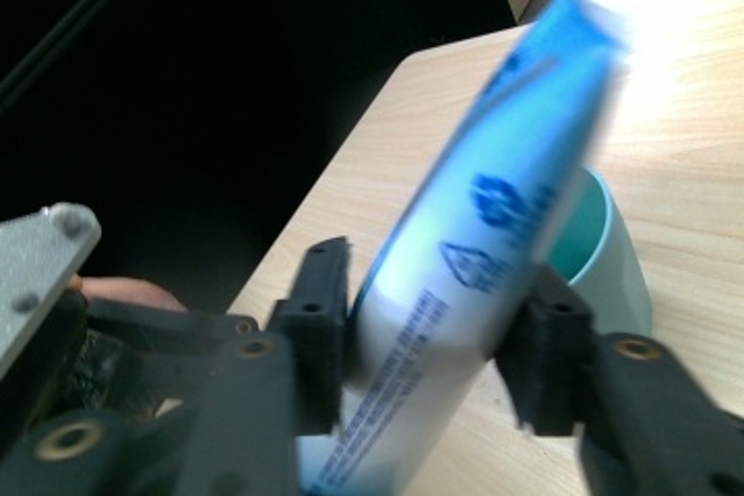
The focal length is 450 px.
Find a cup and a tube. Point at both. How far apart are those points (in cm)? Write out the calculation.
Cup: at (610, 296), depth ~ 17.9 cm
Tube: at (468, 244), depth ~ 7.1 cm
Difference across the image ~ 8.1 cm
Depth difference = 17.9 - 7.1 = 10.8 cm
Distance = sqrt(difference across the image**2 + depth difference**2) = sqrt(8.1**2 + 10.8**2) = 13.5 cm
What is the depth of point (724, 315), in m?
0.217
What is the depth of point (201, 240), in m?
1.178
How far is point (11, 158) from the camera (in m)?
0.936
